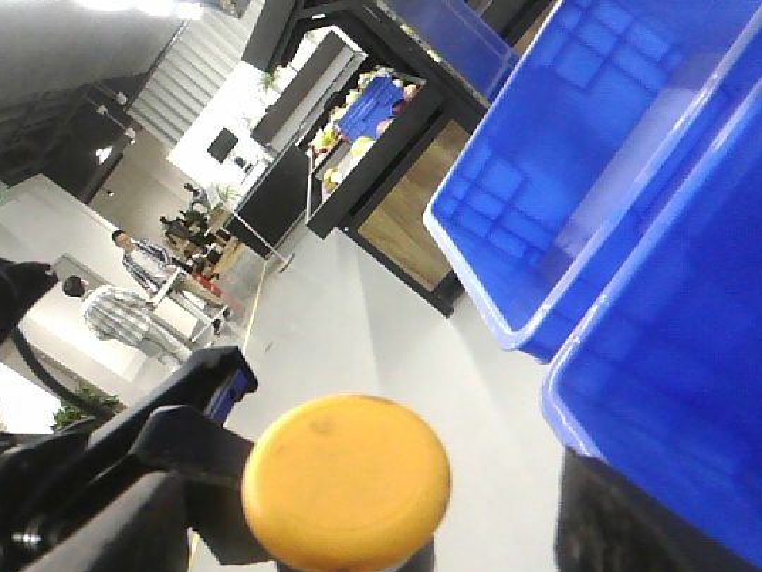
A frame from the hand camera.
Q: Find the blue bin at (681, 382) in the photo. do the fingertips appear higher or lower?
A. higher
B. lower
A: B.
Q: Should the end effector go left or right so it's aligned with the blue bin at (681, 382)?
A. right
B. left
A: A.
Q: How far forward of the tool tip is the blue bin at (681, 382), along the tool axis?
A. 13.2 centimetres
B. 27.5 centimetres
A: B.
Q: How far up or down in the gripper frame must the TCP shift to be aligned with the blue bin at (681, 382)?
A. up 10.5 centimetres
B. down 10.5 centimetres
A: B.
